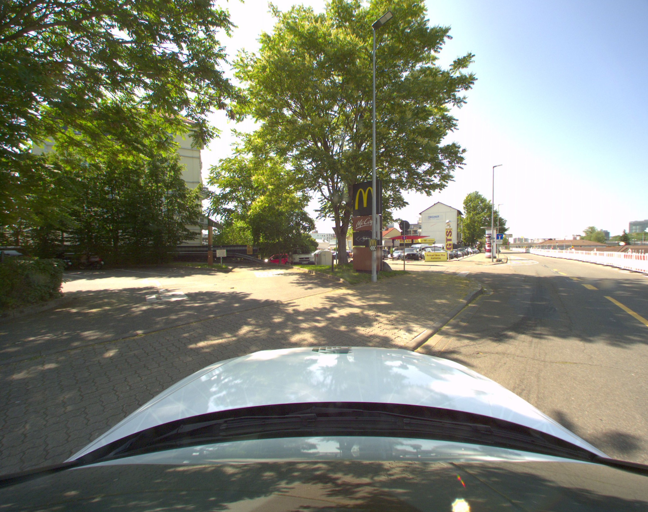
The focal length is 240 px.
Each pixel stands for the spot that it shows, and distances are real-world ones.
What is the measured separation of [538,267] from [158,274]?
25.9m

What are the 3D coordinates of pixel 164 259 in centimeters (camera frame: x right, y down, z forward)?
(-1215, 37, 1793)

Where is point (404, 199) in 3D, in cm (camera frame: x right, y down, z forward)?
(485, -348, 1538)

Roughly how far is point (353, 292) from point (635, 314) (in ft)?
20.9

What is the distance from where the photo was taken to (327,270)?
12.1 meters

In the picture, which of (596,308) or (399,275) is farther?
(399,275)

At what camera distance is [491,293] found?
8530mm

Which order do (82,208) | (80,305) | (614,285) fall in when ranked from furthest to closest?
(614,285), (82,208), (80,305)

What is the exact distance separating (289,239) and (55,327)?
15.0m

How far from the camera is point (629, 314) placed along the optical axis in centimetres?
527

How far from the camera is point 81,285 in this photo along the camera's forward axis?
9392 millimetres

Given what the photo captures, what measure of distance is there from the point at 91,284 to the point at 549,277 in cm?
2060

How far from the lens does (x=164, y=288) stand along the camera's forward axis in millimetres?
8602

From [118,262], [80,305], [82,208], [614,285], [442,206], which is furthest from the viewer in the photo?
[442,206]

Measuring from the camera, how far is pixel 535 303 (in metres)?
6.67

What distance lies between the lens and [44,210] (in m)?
6.96

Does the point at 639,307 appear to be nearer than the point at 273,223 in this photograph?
Yes

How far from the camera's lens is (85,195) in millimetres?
6289

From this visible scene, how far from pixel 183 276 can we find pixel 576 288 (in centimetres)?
1661

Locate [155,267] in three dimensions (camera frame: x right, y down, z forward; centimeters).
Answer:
(-1152, 88, 1614)

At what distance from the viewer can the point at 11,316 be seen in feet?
15.9

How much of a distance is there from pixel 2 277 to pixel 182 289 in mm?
3846

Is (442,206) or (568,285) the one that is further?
(442,206)
